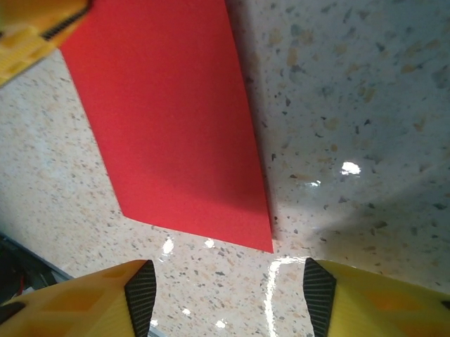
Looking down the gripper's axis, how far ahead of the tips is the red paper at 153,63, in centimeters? Approximately 4 centimeters
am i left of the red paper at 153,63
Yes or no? No
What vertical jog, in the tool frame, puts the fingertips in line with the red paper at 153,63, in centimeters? Up by 6 centimeters
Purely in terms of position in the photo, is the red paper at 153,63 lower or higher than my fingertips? Higher
